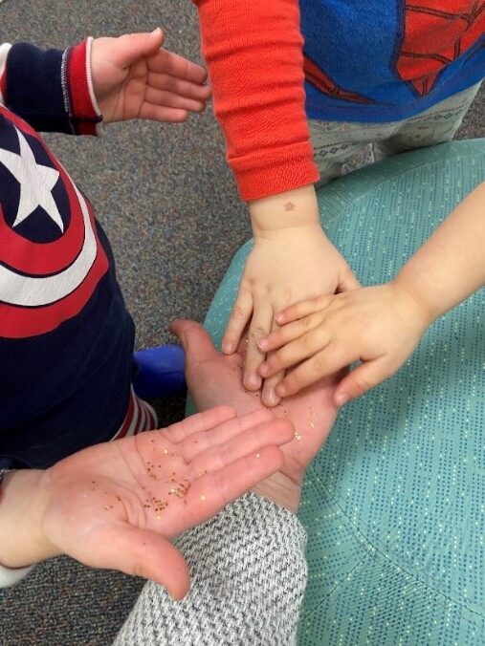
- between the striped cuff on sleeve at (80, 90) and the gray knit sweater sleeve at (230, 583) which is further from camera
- the striped cuff on sleeve
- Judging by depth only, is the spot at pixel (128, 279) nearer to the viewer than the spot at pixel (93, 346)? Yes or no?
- no
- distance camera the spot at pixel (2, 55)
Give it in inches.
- ~25.4 inches
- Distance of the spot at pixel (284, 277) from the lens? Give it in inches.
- ~25.0 inches
